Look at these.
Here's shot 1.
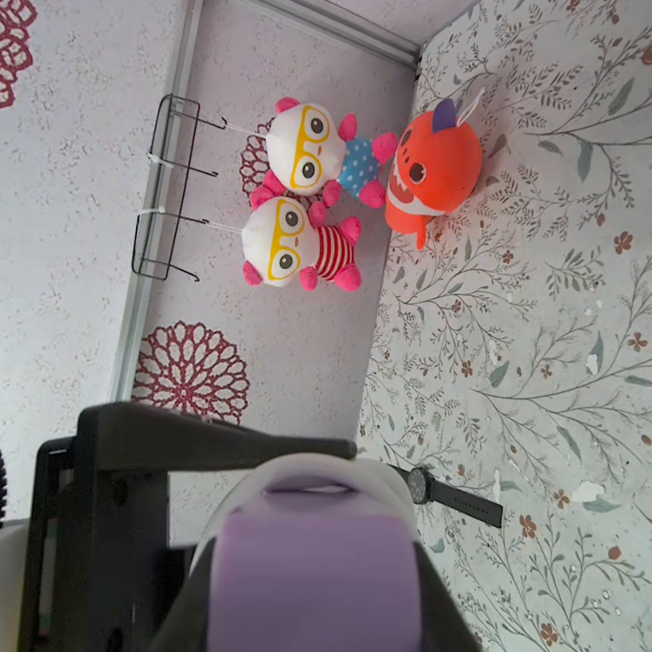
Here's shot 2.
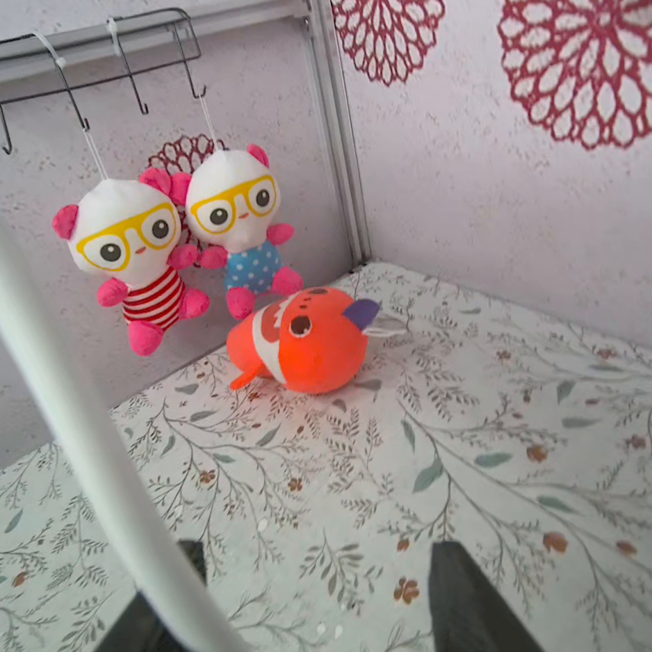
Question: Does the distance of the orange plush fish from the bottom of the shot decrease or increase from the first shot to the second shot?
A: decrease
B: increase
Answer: A: decrease

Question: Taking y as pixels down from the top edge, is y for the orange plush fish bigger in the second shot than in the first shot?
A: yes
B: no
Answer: A: yes

